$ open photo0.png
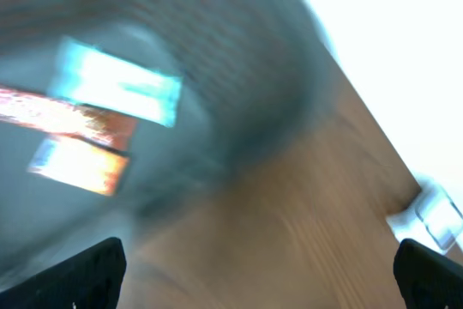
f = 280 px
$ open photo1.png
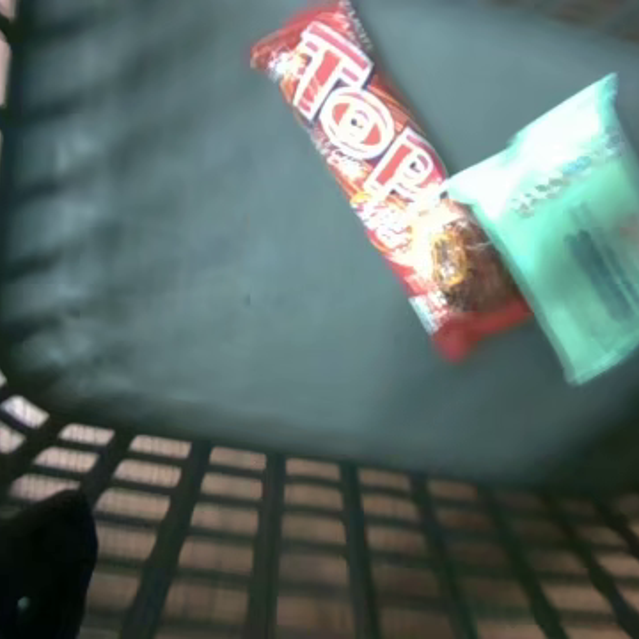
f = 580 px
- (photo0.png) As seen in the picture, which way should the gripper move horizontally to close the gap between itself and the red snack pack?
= left
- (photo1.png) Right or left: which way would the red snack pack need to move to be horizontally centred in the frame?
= left
